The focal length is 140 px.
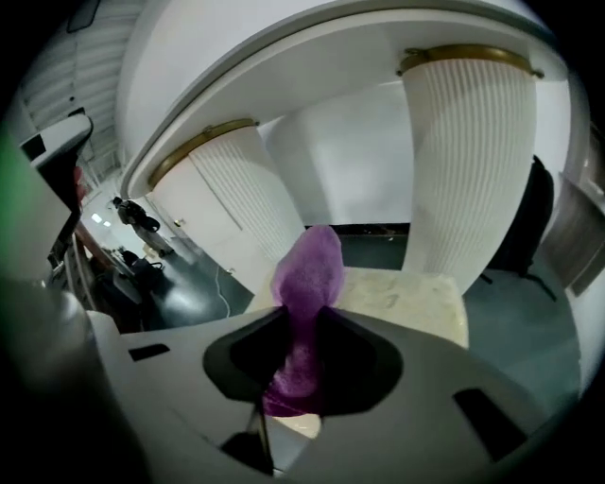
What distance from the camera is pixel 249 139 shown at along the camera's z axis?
12.78 inches

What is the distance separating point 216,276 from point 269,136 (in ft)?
4.085

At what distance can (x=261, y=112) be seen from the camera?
328 millimetres

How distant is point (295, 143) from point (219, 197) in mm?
475

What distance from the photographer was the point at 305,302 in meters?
0.098

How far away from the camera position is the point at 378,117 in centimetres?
41.3

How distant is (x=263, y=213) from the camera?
404 mm

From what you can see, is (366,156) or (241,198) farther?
(366,156)

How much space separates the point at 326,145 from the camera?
22.24 inches

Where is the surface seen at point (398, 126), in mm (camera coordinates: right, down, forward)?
(373, -434, 407)

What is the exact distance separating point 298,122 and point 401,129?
426mm

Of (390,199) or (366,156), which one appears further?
(390,199)

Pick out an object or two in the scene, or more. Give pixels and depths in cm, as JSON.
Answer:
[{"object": "cloth", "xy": [306, 275], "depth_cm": 10.5}]

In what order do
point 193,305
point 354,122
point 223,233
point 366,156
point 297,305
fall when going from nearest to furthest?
point 297,305
point 223,233
point 354,122
point 366,156
point 193,305

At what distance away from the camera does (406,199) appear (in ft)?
2.054

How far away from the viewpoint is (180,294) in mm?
1269

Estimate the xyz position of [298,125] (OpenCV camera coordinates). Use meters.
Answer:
(-0.019, -0.488, 0.525)

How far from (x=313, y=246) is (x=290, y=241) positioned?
0.411 m
